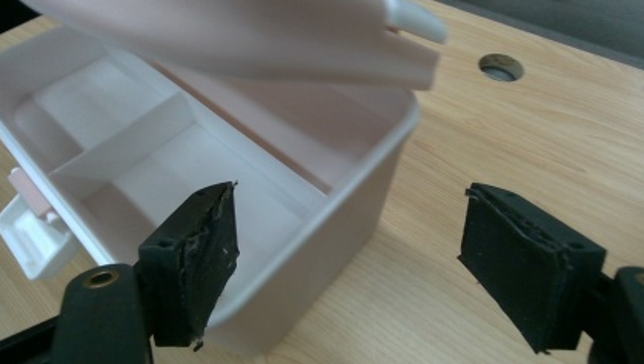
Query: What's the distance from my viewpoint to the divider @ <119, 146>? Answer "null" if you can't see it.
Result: 11.4 inches
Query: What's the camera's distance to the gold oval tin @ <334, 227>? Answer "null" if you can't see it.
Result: null
